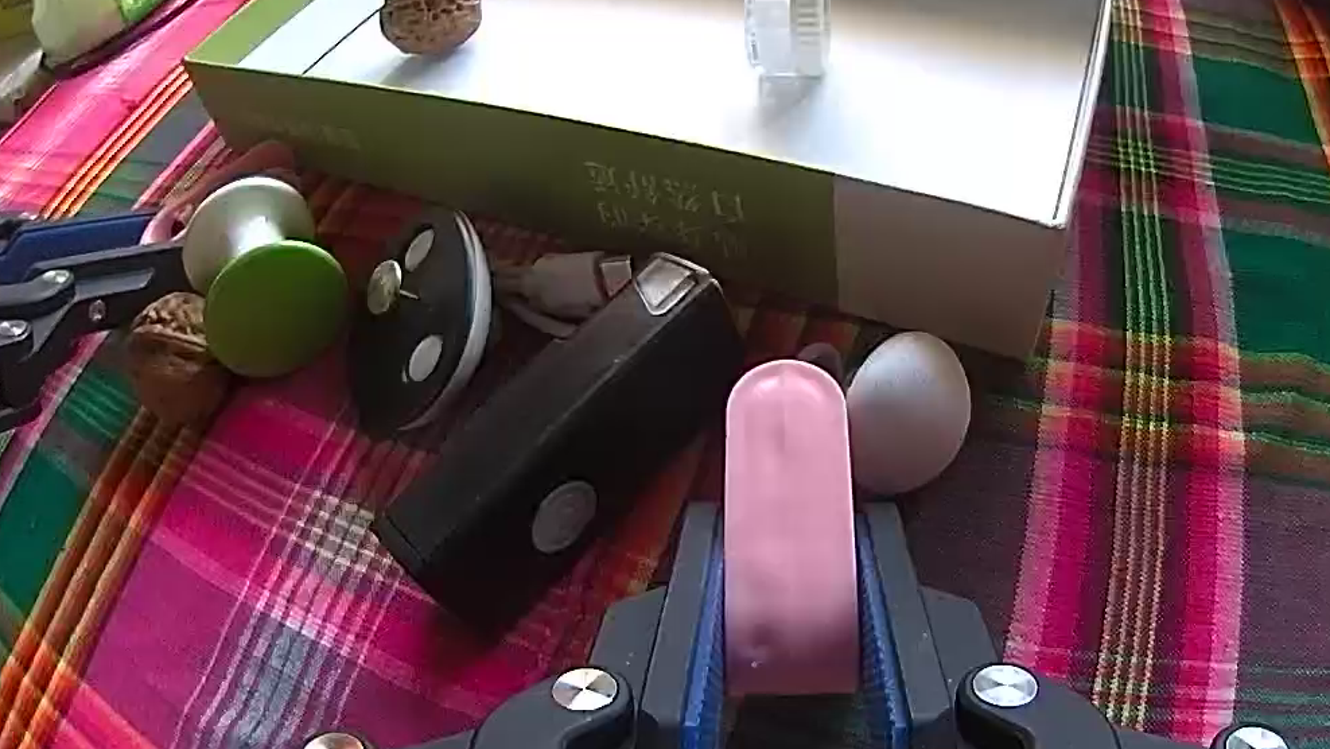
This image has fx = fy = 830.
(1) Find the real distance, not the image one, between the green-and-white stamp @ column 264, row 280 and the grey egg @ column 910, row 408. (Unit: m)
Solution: 0.125 m
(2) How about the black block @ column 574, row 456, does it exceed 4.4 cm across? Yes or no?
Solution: No
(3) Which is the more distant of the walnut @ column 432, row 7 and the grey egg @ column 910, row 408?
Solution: The walnut
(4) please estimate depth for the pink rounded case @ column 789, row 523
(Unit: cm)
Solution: 10.7 cm
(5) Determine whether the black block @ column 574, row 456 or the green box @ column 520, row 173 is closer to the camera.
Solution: The black block
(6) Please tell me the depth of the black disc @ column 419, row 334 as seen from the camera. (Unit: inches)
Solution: 5.6 in
